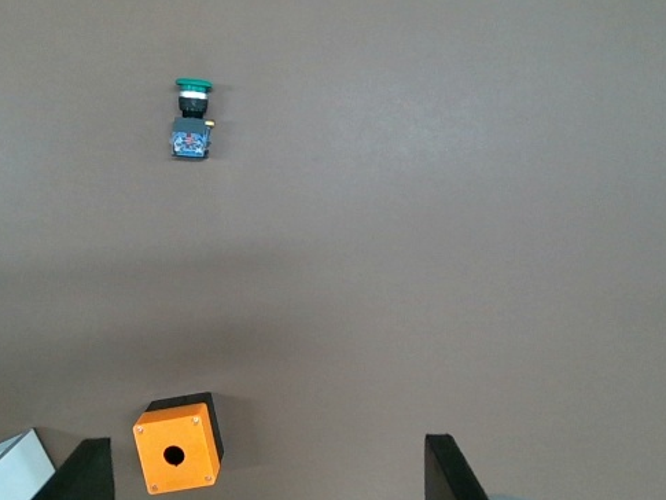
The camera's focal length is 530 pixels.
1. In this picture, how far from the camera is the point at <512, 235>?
The point at <512, 235> sits about 22.9 inches away.
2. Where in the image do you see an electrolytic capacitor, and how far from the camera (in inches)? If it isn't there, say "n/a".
n/a
